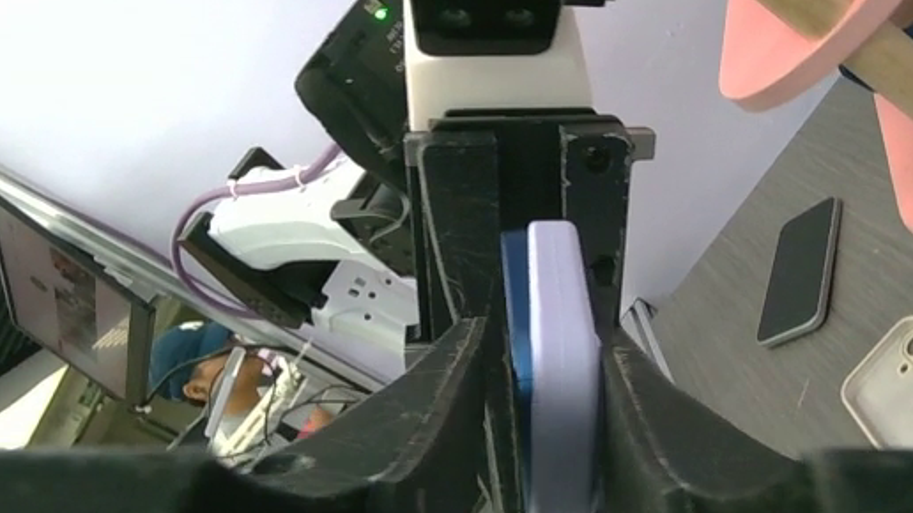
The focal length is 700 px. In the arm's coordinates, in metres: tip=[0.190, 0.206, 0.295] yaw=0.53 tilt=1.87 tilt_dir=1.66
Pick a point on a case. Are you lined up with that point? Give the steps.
Case: pixel (558, 434)
Spot straight below the gripper: (538, 337)
Error right in the image ≈ 0.000 m
Error up in the image ≈ -0.031 m
Image right, in the arm's axes = (cos(yaw), sin(yaw)) = (cos(0.53), sin(0.53)) = (0.863, 0.506)
Image up, in the arm's axes = (-sin(yaw), cos(yaw)) = (-0.506, 0.863)
Move = error right × image right + error up × image up = 0.000 × (0.863, 0.506) + (-0.031) × (-0.506, 0.863) = (0.016, -0.027) m
Goal = tip + move = (0.190, 0.206) + (0.016, -0.027) = (0.206, 0.179) m
Distance to move = √(0.016² + (-0.027)²) = 0.031 m
Lined up (within 0.02 m)? 0.031 ≥ 0.02, so no
